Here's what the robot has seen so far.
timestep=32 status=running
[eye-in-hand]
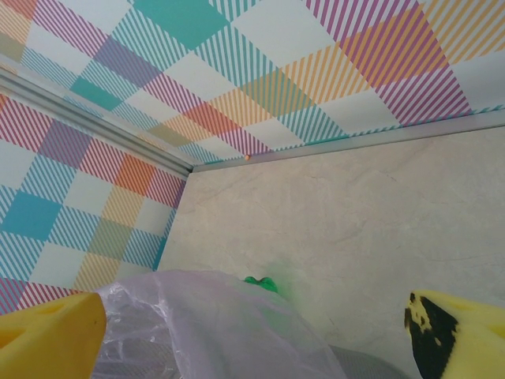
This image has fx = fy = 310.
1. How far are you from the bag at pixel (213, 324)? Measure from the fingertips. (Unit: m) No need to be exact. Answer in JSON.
{"estimate_m": 0.06}
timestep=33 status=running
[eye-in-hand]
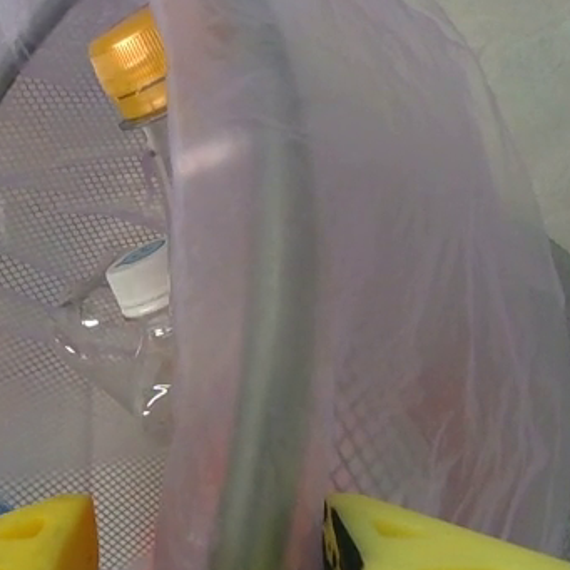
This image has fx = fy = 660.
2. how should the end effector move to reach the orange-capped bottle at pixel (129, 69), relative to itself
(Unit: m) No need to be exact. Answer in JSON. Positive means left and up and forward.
{"left_m": 0.02, "up_m": 0.05, "forward_m": 0.07}
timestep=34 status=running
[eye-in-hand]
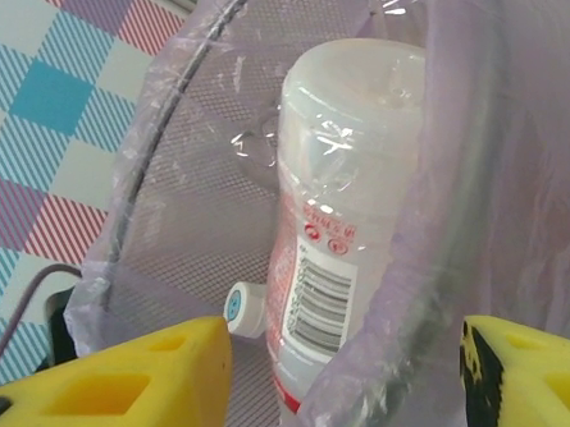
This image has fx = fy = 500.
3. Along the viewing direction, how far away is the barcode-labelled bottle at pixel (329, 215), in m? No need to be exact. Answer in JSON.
{"estimate_m": 0.15}
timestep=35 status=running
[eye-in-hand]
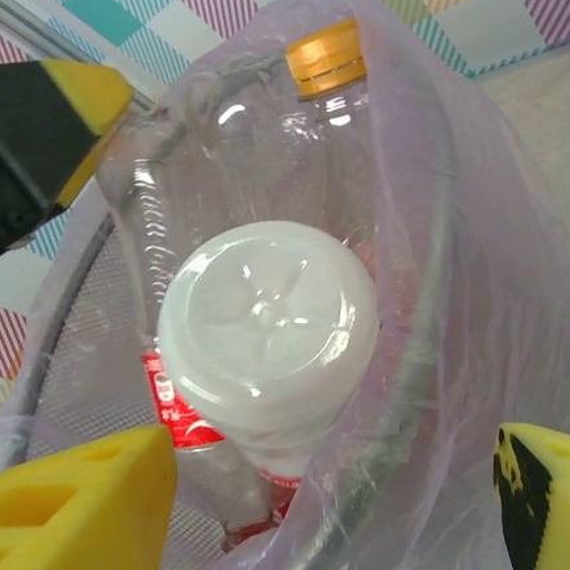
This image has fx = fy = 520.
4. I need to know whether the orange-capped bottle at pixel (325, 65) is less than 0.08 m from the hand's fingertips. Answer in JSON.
{"estimate": false}
